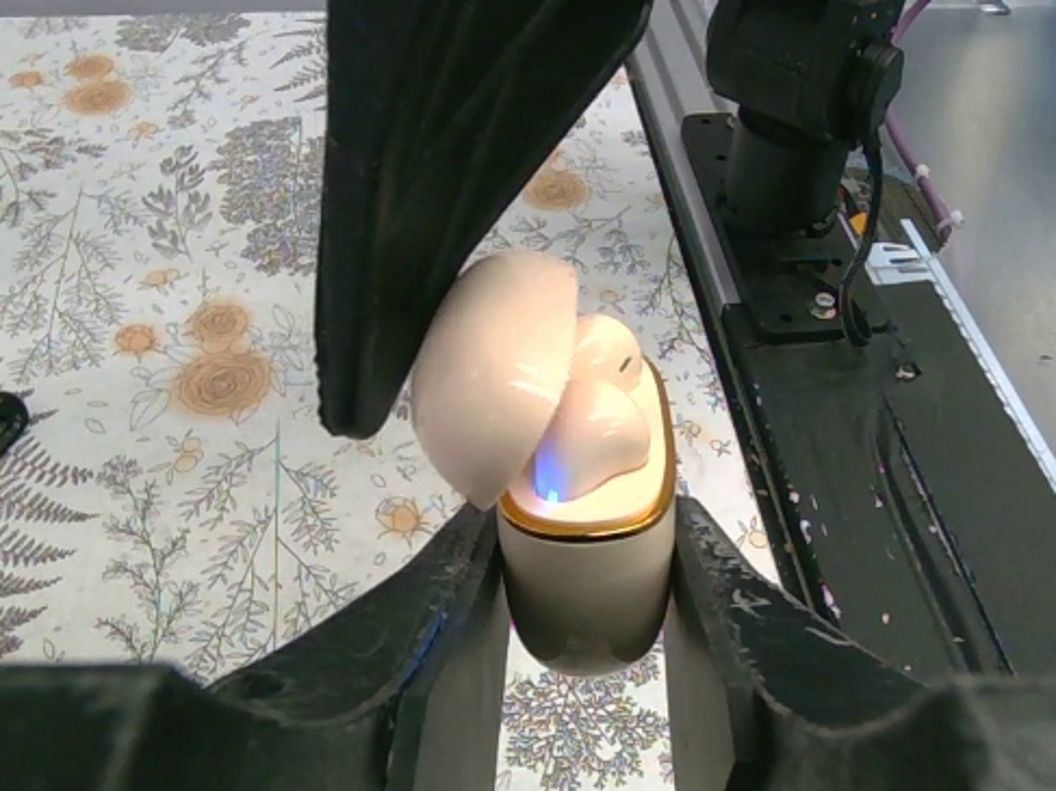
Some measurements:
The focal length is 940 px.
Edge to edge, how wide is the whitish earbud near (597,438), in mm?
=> 13mm
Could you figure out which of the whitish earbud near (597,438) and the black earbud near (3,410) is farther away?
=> The black earbud is further.
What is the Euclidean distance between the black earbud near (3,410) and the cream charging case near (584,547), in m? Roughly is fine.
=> 0.39m
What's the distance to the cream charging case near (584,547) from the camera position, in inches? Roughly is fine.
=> The camera is 4in from the cream charging case near (584,547).
